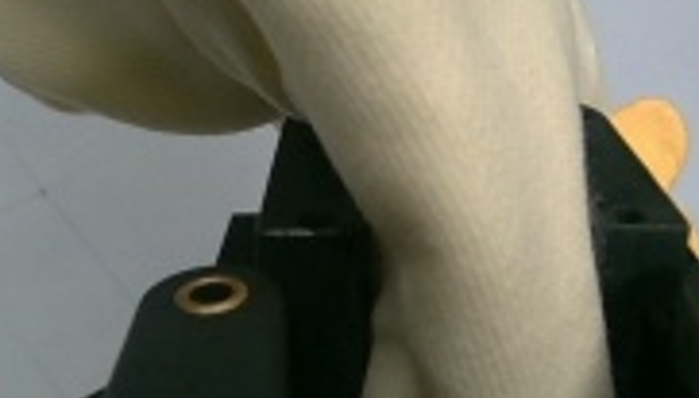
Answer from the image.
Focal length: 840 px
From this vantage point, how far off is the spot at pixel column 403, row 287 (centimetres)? Depth: 7.9 cm.
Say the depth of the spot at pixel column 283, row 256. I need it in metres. 0.084 m or so.
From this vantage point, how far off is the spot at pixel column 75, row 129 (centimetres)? Estimated at 26.4 cm.
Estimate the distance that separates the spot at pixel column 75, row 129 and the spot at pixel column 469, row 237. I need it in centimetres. roughly 21.4 cm
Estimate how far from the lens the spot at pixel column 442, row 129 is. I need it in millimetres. Close to 73 mm.
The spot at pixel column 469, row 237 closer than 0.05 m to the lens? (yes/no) No
